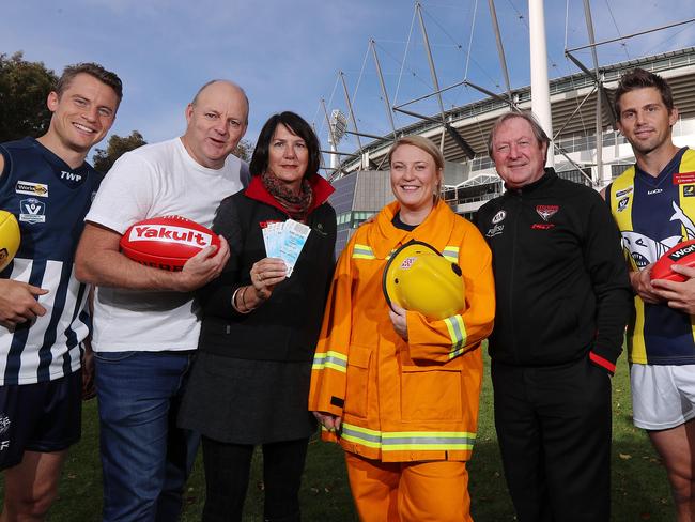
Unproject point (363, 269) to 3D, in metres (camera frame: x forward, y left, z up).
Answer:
(2.88, -0.09, -0.05)

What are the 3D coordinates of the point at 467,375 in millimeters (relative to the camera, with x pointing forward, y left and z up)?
(2725, -662, -633)

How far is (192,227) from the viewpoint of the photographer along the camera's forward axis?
2.50m

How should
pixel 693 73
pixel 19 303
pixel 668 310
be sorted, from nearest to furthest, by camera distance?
pixel 19 303
pixel 668 310
pixel 693 73

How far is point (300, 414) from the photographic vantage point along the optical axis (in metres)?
2.75

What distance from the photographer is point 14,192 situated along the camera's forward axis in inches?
108

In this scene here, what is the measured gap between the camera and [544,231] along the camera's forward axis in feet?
9.67

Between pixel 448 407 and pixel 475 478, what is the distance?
307 cm

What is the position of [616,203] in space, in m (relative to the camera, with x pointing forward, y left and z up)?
(3.29, -1.78, 0.38)

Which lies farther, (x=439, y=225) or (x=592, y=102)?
(x=592, y=102)

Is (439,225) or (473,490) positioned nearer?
(439,225)

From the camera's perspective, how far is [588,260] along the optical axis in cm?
292

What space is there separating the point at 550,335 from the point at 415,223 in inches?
39.4

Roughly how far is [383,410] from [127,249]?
1569mm

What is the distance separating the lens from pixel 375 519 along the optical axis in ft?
9.10

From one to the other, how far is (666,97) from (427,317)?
7.26 ft

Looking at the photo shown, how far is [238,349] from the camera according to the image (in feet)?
8.68

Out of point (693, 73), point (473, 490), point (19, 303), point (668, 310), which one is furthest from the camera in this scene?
point (693, 73)

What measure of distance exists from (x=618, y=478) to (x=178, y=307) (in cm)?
487

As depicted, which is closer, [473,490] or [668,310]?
[668,310]

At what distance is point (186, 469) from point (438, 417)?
5.38ft

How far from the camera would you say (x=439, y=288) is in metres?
2.39

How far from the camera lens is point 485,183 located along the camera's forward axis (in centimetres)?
5925
